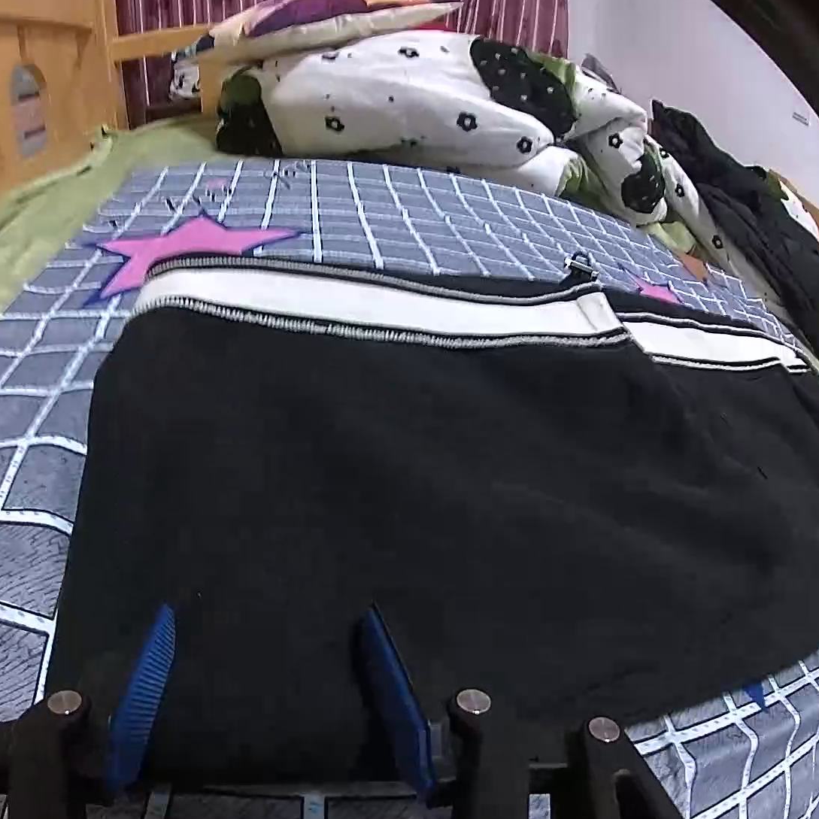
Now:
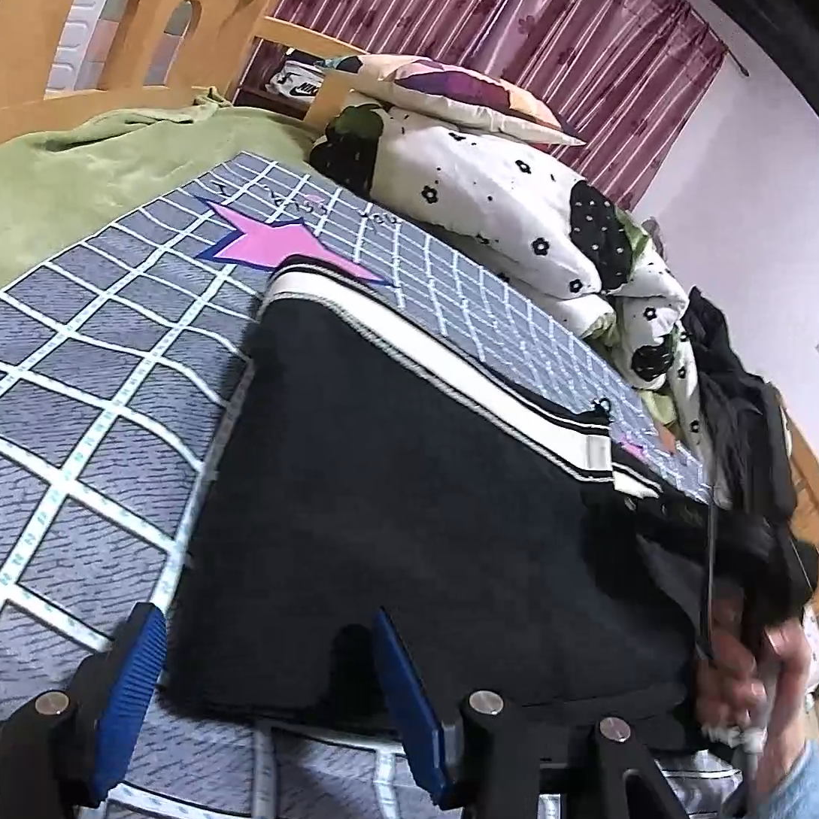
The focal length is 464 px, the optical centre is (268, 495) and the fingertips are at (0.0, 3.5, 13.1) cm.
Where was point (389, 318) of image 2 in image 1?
[263, 280]
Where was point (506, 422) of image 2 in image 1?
[454, 334]
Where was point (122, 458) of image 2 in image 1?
out of view
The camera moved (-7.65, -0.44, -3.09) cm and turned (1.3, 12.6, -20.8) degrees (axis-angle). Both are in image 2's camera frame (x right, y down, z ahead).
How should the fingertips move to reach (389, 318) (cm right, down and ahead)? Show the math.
In image 1: (263, 280)
Lens distortion: significant, but it mostly cancels in the depth
With the camera's turn undone = (263, 280) rotated by (-1.3, -12.6, 20.8) degrees = (238, 285)
Parallax in x = 238 - 389 = -151 px
Pixels from centre = 238 - 268 = -30 px
Depth = (focal length * move right - pixels from centre * move ahead) / parallax = (464 * (-7.65) - (-30) * (-3.09)) / (-151) = (-3549.6 - 92.7) / (-151) = -3642.3 / (-151) = 24.1 cm
Right of the camera ~ 6.8 cm
Down from the camera ~ -10.0 cm
Offset = (right, down, depth) - fingertips = (6.8, -10.0, 24.1) - (0.0, 3.5, 13.1) = (6.8, -13.5, 11.0) cm
Between the fingers? no
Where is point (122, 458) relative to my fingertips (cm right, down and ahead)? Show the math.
In image 1: out of view, so can't triangulate
Depth ~ 15.1 cm
Right of the camera ~ -4.9 cm
Down from the camera ~ -1.3 cm
Offset = (right, down, depth) - fingertips = (-4.9, -1.3, 15.1) - (0.0, 3.5, 13.1) = (-4.9, -4.8, 2.0) cm
Between the fingers? no
